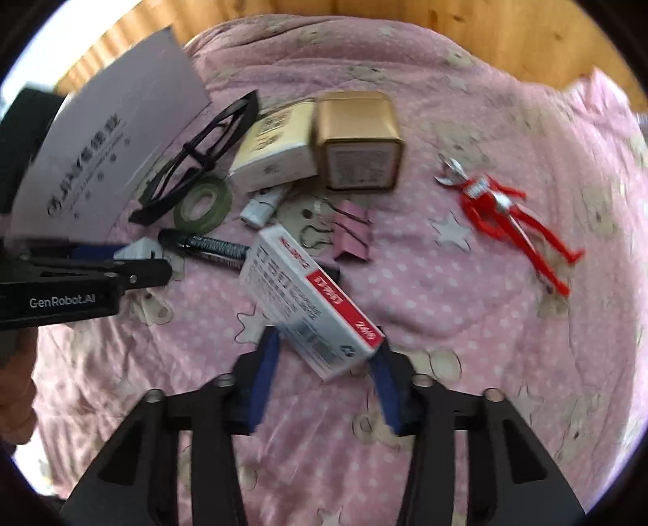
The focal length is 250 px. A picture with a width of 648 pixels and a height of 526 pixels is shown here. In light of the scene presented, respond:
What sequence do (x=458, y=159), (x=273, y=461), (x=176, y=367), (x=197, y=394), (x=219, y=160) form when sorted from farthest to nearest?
(x=219, y=160) > (x=458, y=159) > (x=176, y=367) > (x=273, y=461) > (x=197, y=394)

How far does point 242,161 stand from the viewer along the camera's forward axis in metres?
0.11

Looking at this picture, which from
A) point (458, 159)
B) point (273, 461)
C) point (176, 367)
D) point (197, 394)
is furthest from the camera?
point (458, 159)

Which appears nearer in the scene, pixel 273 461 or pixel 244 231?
pixel 273 461

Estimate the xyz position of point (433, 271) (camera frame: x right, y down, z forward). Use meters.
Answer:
(0.054, 0.002, 0.113)

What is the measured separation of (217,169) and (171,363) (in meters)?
0.13

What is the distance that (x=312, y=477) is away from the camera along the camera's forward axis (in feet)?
0.28

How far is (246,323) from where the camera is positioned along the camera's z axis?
116 millimetres

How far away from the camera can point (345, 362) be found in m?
0.09

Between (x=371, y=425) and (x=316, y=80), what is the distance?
25.6 centimetres

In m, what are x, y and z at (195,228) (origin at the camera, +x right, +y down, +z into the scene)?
(-0.076, -0.024, 0.136)

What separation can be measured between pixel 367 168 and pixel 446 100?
5.30 inches

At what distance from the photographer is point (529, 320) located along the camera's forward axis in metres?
0.09

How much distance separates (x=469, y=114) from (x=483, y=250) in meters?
0.12

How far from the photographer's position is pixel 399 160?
0.10 m

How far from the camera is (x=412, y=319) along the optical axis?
0.11 m

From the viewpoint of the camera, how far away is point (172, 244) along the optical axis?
13.5cm

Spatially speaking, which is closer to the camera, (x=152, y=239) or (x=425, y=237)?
(x=425, y=237)

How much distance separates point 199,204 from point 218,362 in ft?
0.33

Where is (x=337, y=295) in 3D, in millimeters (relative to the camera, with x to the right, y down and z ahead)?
(6, 10, 92)

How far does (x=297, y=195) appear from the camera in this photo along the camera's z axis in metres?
0.14

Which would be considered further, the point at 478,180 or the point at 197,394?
the point at 478,180

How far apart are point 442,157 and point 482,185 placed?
3.4 cm
